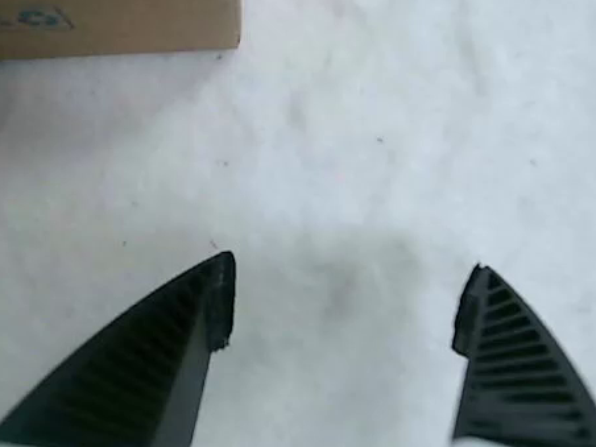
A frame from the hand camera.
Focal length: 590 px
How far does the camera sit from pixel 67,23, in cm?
About 14 centimeters from the camera.

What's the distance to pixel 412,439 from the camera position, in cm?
Roughly 16 centimeters from the viewpoint.

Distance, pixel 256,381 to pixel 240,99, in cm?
Around 8 centimeters, point to point.

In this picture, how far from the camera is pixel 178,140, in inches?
It's about 7 inches away.

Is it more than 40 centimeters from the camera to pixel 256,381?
No.

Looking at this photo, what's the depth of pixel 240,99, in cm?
The camera is 17 centimeters from pixel 240,99.

